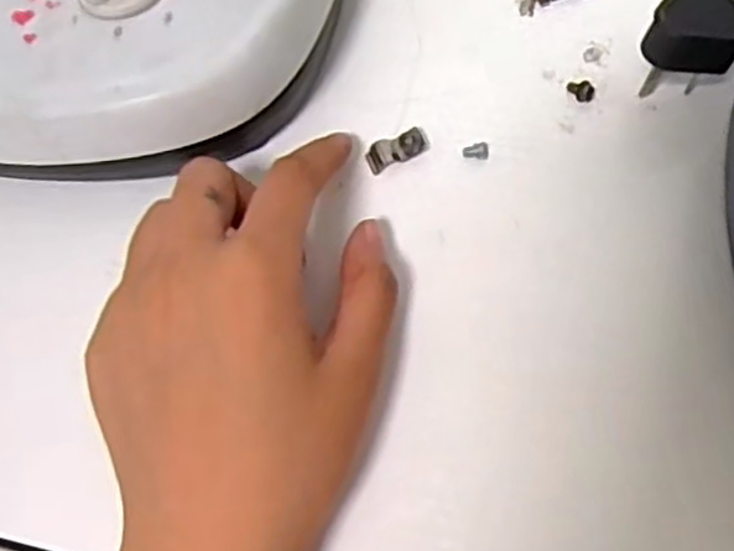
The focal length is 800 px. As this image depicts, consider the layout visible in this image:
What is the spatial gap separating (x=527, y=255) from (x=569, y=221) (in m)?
0.02

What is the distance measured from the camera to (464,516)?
0.757ft

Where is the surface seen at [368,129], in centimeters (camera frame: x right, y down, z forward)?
(0.2, -5.3, 29.2)

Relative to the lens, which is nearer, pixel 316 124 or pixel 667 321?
pixel 667 321

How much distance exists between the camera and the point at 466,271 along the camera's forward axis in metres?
0.26

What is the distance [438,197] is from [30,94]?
0.442ft

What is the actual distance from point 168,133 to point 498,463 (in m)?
0.15

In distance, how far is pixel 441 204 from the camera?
0.909ft

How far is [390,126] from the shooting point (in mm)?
292

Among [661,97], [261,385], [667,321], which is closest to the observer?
[261,385]

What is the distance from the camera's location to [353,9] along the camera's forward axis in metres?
0.32

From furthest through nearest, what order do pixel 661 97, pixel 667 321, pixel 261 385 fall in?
pixel 661 97 > pixel 667 321 > pixel 261 385

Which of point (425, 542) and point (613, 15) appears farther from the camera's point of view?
point (613, 15)

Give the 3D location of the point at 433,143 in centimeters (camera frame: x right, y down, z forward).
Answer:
(2.5, -4.8, 28.7)

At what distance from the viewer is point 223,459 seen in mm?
208

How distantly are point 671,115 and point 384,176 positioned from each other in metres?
0.10

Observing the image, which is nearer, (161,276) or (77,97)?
(161,276)

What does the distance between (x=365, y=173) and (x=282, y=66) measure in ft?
0.15

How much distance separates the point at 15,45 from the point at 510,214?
0.554 feet

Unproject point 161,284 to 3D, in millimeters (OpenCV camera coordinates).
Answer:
(-55, 2, 227)

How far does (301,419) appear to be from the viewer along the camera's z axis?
215mm

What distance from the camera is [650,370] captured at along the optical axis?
0.24 m

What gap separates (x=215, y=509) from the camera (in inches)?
8.09
